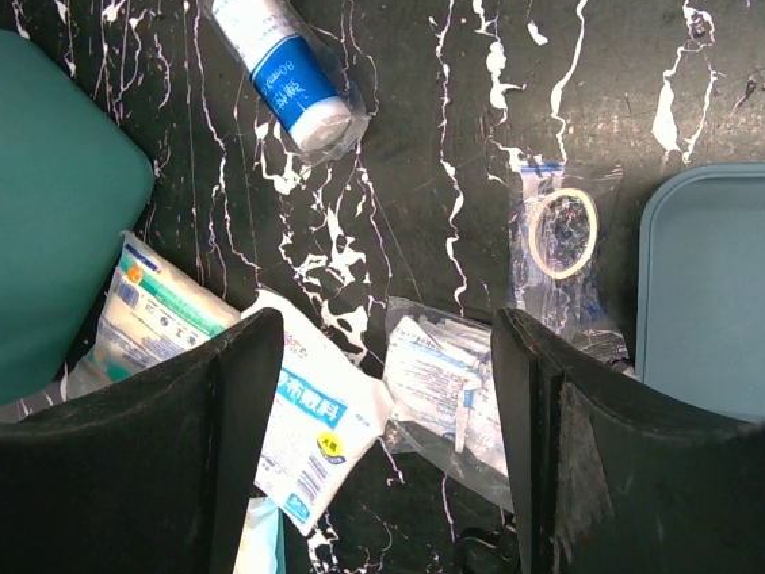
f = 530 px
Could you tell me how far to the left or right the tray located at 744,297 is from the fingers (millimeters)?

Best guess: 139mm right.

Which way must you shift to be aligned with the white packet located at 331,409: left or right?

Looks like left.

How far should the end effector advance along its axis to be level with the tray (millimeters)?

36mm forward.

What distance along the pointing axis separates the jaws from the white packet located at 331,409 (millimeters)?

About 27mm, forward only.

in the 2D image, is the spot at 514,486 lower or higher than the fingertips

In the 2D image, the spot at 514,486 appears lower than the fingertips.

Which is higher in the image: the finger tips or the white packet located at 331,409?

In the image, the finger tips appear higher than the white packet located at 331,409.

